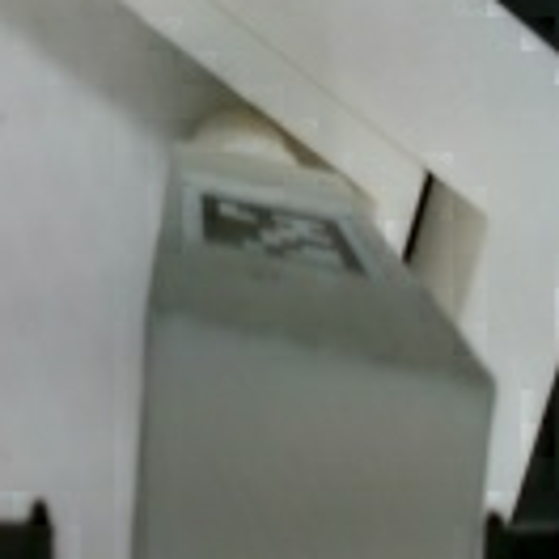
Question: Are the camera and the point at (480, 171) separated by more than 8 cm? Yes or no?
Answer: yes

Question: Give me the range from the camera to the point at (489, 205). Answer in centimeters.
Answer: Approximately 12.7 cm.

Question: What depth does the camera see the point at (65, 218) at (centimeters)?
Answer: 14.5 cm or so.

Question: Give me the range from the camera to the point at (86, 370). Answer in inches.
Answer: 5.9 in, roughly.

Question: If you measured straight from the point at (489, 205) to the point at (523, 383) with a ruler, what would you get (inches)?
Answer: Just about 0.8 in.

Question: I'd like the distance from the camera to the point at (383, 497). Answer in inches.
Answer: Roughly 2.5 in.

